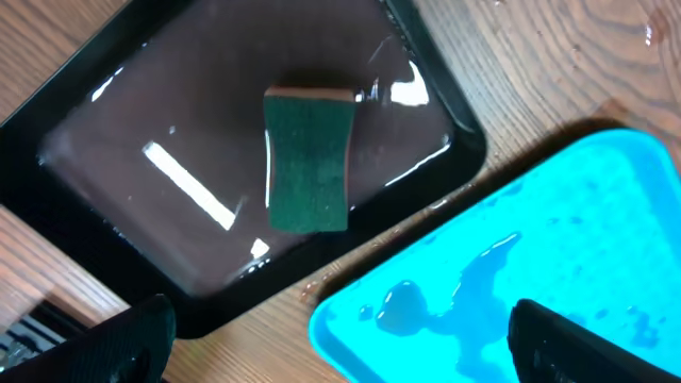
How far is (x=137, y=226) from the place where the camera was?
268mm

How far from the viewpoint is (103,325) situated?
7.4cm

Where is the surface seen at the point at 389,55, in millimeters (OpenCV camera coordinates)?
(31, -86, 218)

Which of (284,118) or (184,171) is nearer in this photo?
(284,118)

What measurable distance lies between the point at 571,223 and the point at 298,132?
22.4 centimetres

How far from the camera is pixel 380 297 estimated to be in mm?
298

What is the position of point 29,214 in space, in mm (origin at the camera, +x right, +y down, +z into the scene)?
(-220, 15, 241)

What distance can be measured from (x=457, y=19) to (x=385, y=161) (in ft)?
0.327

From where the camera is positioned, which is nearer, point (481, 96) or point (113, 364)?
point (113, 364)

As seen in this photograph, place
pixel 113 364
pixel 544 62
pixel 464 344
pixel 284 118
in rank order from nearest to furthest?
pixel 113 364 < pixel 284 118 < pixel 544 62 < pixel 464 344

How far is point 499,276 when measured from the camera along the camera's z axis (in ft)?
0.949

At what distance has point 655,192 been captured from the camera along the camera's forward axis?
253 mm

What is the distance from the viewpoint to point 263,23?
21.0 centimetres

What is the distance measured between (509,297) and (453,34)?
22.1cm

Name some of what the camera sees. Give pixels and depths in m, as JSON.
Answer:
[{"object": "wet dark tray", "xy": [129, 182], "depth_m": 0.252}, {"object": "green sponge", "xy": [309, 157], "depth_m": 0.213}]

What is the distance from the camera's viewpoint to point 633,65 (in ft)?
0.735

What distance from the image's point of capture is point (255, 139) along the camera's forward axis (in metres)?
0.240

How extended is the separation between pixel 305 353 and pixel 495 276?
188mm
